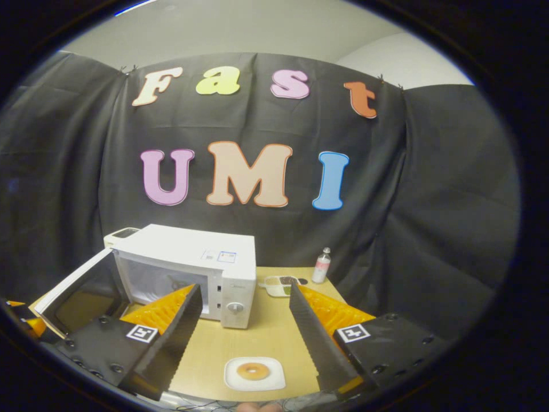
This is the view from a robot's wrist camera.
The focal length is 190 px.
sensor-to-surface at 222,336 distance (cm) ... 38.6
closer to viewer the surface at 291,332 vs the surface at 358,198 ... surface at 291,332
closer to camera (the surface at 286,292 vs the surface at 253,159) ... surface at 286,292
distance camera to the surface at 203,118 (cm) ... 71.0
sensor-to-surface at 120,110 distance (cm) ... 58.0
